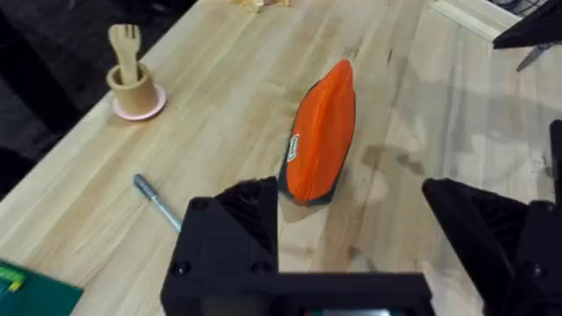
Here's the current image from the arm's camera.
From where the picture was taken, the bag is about 15.0 inches away.
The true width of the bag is 3.4 inches.
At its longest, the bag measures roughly 8.7 inches.
